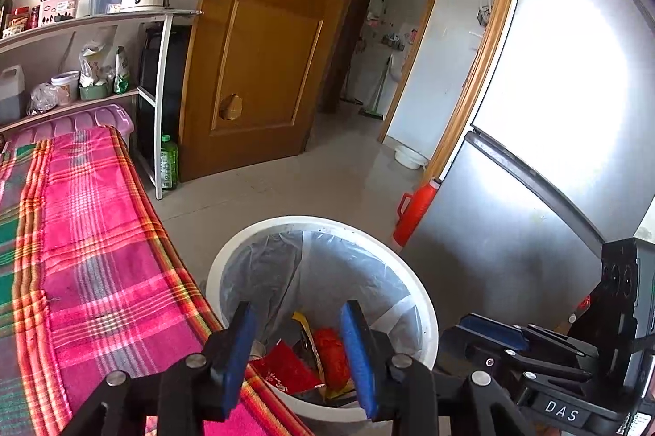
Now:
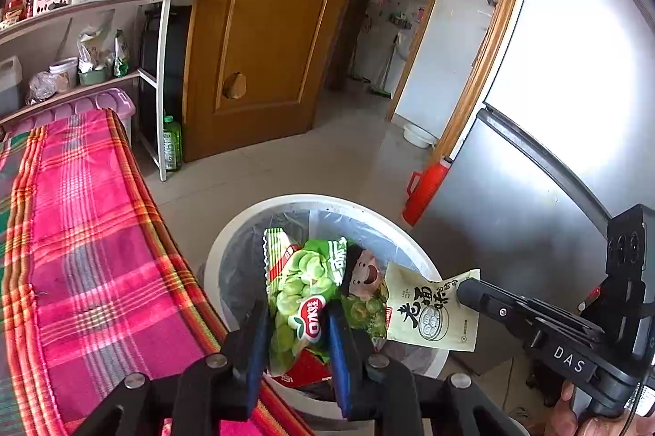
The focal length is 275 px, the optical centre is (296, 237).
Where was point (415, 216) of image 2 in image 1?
[405, 236]
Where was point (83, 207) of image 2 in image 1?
[92, 221]
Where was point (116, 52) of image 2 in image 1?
[116, 68]
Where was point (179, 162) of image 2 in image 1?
[175, 181]
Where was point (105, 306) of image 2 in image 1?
[116, 313]
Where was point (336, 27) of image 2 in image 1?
[330, 50]
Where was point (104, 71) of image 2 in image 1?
[104, 87]
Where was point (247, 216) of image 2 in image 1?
[244, 236]
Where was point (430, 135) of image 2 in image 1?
[421, 156]
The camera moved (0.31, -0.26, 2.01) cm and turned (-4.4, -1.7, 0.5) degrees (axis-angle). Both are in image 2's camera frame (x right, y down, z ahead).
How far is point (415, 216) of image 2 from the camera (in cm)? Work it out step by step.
In image 1: (405, 236)
Lens distortion: too large to triangulate
Estimated depth ≈ 108.5 cm
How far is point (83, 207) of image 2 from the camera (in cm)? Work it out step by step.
In image 1: (92, 221)
Lens distortion: too large to triangulate
Estimated depth ≈ 17.5 cm
